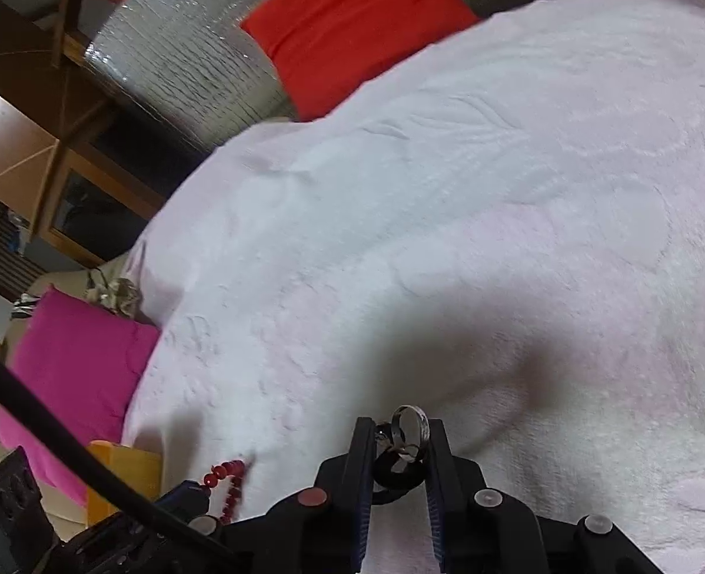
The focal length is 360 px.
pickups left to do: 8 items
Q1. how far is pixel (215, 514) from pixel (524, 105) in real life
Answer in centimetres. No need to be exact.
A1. 41 centimetres

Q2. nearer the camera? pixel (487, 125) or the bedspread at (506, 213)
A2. the bedspread at (506, 213)

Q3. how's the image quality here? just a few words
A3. a bit soft and grainy, dim lighting

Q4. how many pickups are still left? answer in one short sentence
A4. there are 8 items left to pick up.

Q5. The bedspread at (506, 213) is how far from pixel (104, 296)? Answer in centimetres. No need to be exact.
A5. 87 centimetres

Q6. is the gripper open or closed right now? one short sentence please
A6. it's mostly closed, with the jaws nearly together around a ring.

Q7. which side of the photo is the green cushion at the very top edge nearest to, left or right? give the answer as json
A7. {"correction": "the cushion at the top edge is red, not green", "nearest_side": "left"}

